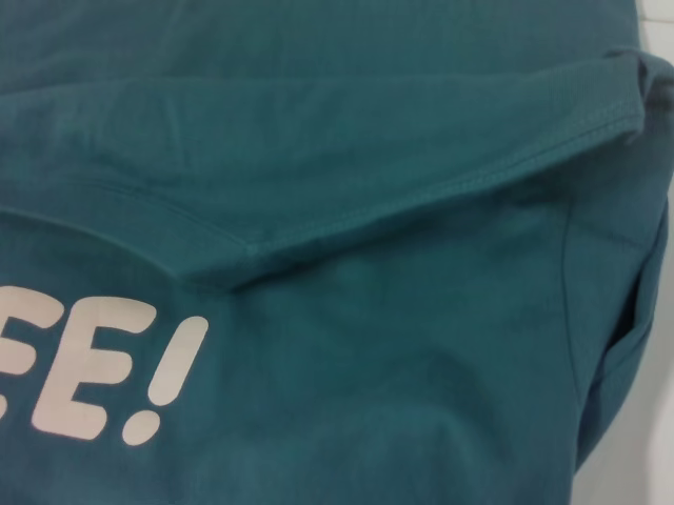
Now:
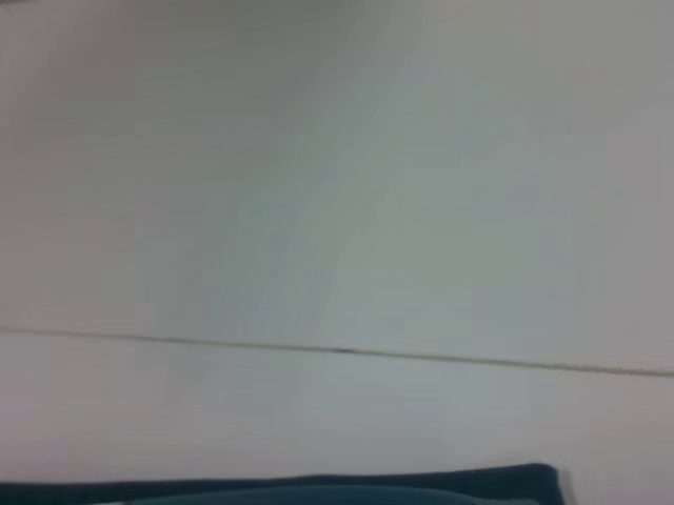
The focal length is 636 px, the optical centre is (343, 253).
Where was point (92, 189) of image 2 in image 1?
out of view
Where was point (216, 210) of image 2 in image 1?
out of view
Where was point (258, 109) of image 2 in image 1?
out of view
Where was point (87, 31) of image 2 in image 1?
out of view
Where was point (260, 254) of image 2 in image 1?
out of view
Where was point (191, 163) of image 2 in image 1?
out of view
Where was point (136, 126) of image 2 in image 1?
out of view
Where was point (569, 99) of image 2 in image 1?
out of view
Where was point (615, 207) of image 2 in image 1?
out of view
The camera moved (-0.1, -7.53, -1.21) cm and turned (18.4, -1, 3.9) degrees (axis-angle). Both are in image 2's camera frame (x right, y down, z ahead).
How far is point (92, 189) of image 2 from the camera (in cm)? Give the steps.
In image 1: out of view, so can't triangulate
Estimated depth ≈ 52.5 cm
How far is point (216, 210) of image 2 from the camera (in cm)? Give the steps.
In image 1: out of view, so can't triangulate
Estimated depth ≈ 47.4 cm
